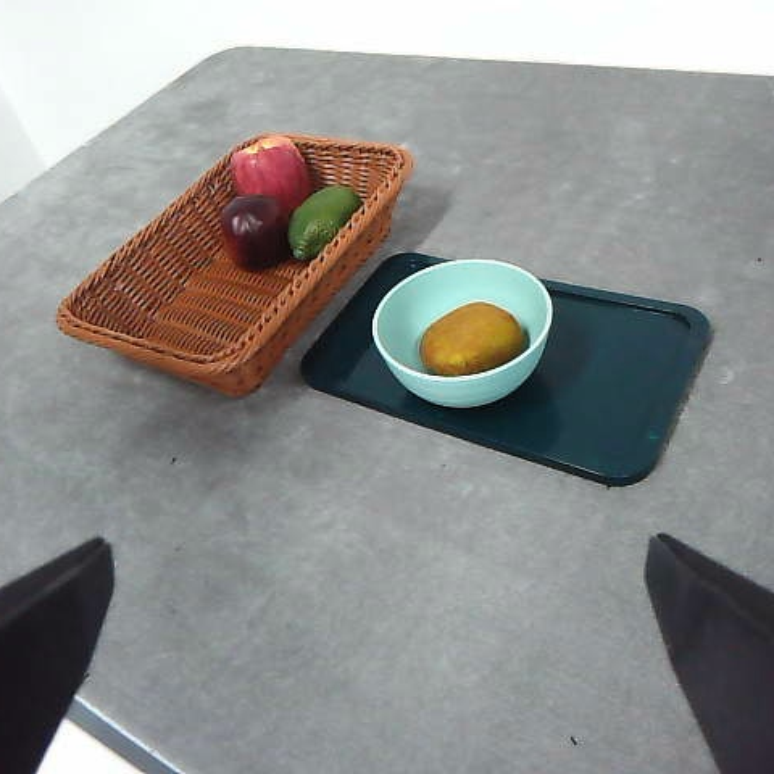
> Does the golden oval fruit @ (471, 339) lie closer than 70 cm to the tips of the claw?
Yes.
> Is the dark tray @ (624, 387) less than 30 cm away from the gripper tips or not?
No.
> 20 cm forward along the gripper axis — would that still leave it short of the bowl @ (407, 347)?
Yes.
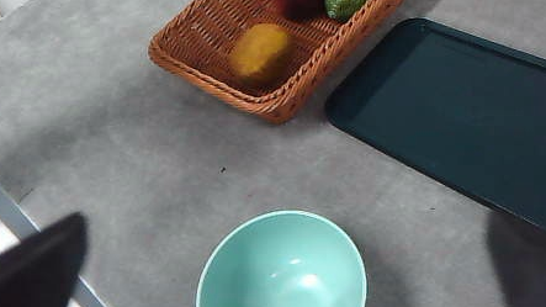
> Does the empty bowl @ (280, 296) lie closer than 70 cm to the tips of the claw?
Yes.
